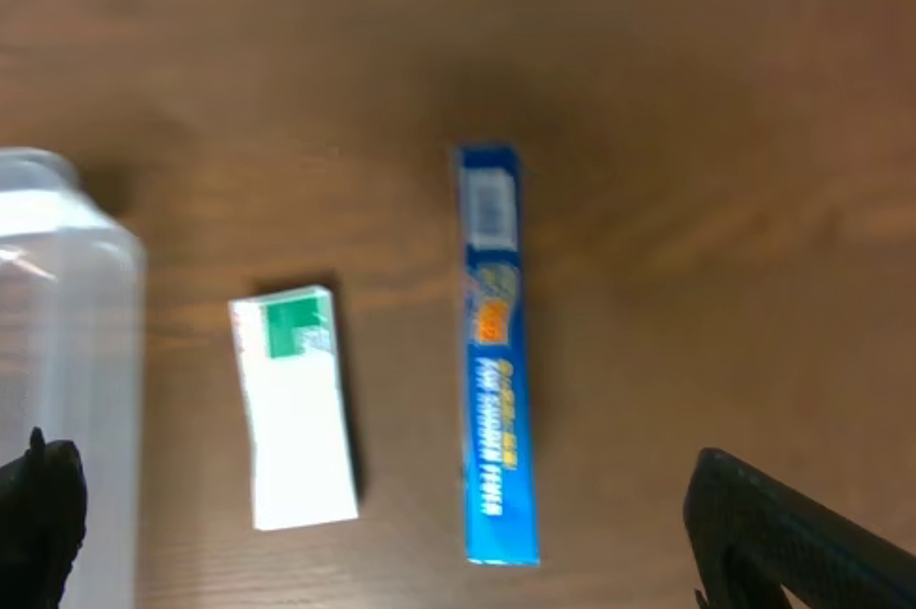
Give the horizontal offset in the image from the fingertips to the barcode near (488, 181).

It's 43 millimeters right.

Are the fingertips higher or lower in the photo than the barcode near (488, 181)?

In the photo, the fingertips appear lower than the barcode near (488, 181).

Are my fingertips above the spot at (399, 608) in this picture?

Yes.

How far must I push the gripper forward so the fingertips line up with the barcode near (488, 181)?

Around 183 millimeters to go.

